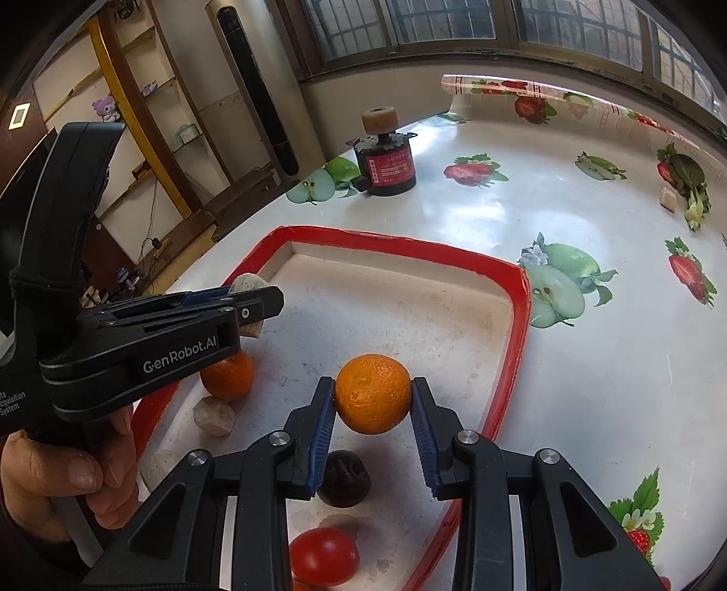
(1) Which one is closer to the lens, the surface at (274, 474) or the dark plum at (344, 484), in this image?
(a) the surface at (274, 474) (b) the dark plum at (344, 484)
Solution: (a)
(2) Checking: how far is the surface at (188, 135) from my camera right now?
(a) 1224 millimeters (b) 654 millimeters
Solution: (a)
(3) Camera distance of the surface at (316, 195)?
(a) 458 millimeters (b) 187 millimeters (c) 292 millimeters
Solution: (c)
(4) Report the depth value at the surface at (188, 192).
(a) 2683 millimeters (b) 799 millimeters (c) 1464 millimeters
Solution: (c)
(5) Estimate the camera's range to the surface at (515, 252).
(a) 109 millimeters (b) 189 millimeters
Solution: (b)
